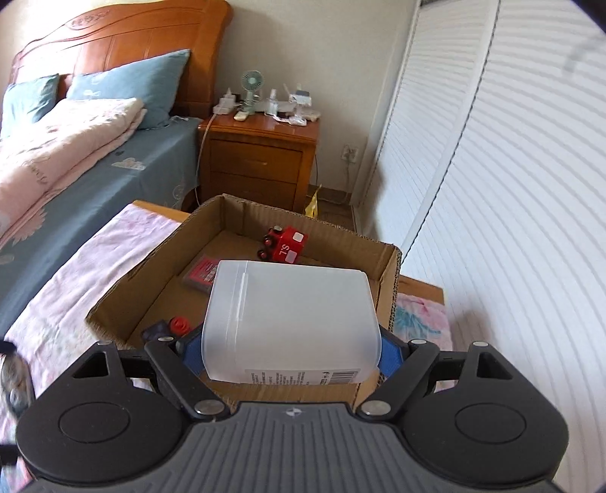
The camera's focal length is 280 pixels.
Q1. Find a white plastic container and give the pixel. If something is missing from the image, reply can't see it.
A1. (292, 319)

